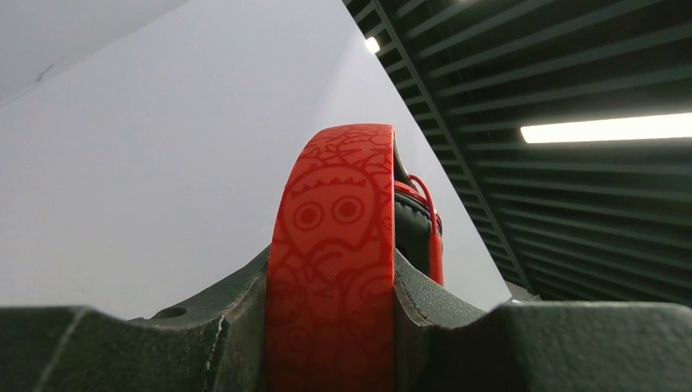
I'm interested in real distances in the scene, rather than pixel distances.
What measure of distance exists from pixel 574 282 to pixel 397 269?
122.08 inches

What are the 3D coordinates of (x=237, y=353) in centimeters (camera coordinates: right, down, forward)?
(-2.4, 3.3, 7.7)

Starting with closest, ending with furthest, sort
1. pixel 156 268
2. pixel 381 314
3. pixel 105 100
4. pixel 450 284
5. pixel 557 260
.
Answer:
pixel 381 314 → pixel 105 100 → pixel 156 268 → pixel 450 284 → pixel 557 260

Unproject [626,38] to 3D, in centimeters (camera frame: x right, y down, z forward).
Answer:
(112.3, -65.3, 141.8)

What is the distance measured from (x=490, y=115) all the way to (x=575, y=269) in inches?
50.87

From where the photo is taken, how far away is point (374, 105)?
76.8 cm

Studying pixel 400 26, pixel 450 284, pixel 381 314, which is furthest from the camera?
pixel 400 26

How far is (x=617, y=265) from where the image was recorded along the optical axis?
2188 mm

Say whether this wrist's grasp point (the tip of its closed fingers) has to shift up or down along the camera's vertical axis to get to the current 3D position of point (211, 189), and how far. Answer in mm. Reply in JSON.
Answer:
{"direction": "up", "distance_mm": 40}

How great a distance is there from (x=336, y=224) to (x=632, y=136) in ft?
6.411

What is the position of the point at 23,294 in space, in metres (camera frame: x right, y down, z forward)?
(-0.567, 0.164, 0.608)

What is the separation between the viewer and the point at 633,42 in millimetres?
1388

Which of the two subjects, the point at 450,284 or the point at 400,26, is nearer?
the point at 450,284

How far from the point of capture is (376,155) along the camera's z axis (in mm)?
117

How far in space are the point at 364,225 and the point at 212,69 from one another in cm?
66.7

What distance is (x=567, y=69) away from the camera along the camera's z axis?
1.712 m

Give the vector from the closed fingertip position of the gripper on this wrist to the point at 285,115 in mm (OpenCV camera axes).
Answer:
(-122, -189, 564)

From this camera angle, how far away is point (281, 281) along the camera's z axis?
10.1 centimetres

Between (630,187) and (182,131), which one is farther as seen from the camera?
(630,187)

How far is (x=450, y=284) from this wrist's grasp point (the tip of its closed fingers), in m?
0.811

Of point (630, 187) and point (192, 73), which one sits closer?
point (192, 73)

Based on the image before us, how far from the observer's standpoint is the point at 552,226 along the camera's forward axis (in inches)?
97.24

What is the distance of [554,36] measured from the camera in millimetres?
1610

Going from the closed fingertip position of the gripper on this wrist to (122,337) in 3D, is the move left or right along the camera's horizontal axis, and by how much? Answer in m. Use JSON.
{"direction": "left", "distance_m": 0.020}

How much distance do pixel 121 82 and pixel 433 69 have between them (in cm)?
214.3

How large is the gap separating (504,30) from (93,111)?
187.7cm

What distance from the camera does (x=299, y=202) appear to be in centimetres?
11.1
